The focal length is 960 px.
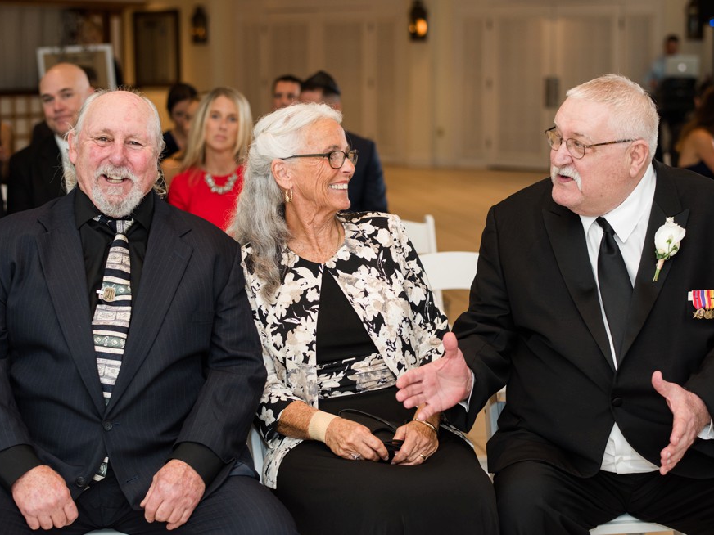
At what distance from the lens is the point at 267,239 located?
2.98 m

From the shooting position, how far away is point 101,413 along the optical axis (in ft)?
8.19

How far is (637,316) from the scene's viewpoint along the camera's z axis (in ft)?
8.35

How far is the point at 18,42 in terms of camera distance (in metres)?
14.4

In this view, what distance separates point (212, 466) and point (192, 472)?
6 cm

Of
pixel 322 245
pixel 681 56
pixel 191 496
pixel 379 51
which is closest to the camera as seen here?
pixel 191 496

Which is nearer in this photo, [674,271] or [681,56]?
[674,271]

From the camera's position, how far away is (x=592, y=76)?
1550 cm

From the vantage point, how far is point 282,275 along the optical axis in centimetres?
295

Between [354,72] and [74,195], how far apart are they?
15.5m

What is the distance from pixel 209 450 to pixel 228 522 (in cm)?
19

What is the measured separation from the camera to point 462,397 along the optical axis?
8.45 feet

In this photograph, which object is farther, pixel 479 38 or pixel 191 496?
pixel 479 38

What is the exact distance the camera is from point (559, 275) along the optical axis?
2677 mm

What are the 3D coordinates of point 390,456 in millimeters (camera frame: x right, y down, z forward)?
(91, 520, 2634)

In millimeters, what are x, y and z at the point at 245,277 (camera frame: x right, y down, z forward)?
(-340, 31, 2928)

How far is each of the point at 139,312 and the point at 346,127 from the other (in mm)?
16100

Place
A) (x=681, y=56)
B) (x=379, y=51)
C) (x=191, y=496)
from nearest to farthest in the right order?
(x=191, y=496) < (x=681, y=56) < (x=379, y=51)

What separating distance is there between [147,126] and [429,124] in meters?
14.9

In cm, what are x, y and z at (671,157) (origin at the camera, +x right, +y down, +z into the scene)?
(447, -157, 1364)

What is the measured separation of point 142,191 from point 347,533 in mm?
1090

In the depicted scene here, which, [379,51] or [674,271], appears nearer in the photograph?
[674,271]

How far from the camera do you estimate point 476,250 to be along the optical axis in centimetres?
888
